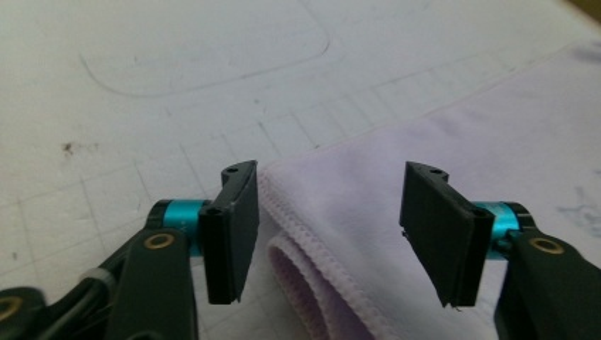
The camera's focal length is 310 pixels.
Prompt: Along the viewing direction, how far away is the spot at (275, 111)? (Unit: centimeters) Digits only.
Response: 16.2

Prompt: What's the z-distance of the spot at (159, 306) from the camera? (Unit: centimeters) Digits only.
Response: 5.1

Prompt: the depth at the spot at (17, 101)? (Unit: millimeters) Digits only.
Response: 130

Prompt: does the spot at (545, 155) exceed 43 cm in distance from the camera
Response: no

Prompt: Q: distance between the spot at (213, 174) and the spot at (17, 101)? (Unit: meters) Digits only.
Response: 0.088

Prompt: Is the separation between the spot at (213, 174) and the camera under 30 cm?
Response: yes

